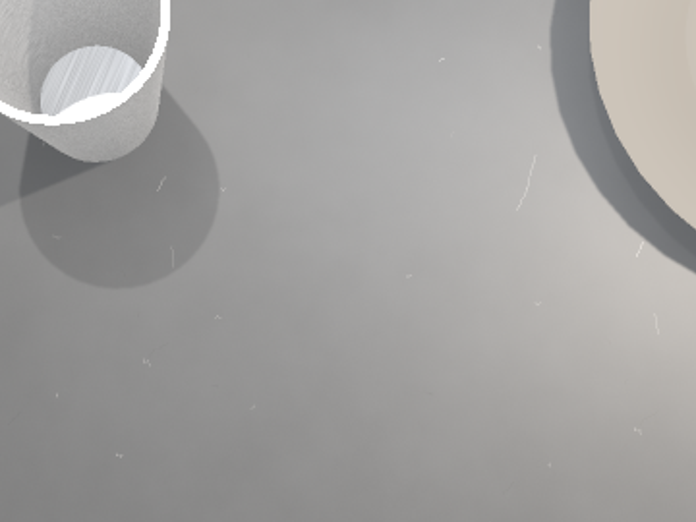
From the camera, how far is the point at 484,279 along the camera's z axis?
0.398 metres

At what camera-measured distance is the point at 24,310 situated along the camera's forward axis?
0.373m

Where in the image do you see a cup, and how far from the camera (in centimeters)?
[62,29], 37.1 centimeters

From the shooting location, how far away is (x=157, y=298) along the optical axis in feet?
1.249

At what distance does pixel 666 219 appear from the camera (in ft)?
1.349

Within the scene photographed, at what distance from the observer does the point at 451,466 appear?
0.385 meters

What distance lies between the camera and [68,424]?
0.369 metres

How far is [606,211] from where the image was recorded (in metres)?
0.409

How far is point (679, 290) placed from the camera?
0.407m
